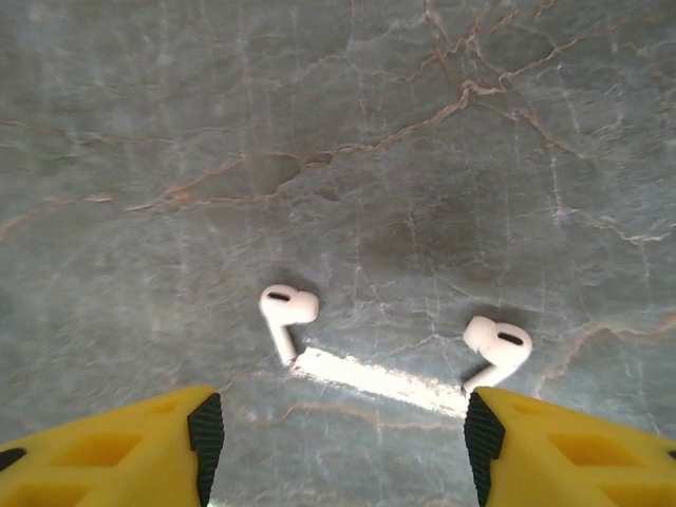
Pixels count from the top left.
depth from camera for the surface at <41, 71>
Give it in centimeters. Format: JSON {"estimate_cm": 18.8}
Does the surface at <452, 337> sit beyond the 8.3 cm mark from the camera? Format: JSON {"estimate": true}
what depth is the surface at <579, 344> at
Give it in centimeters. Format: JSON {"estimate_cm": 14.4}
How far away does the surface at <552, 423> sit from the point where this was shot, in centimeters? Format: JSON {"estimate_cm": 7.1}
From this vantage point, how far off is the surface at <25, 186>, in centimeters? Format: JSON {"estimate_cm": 19.8}
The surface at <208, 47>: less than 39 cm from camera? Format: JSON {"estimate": true}
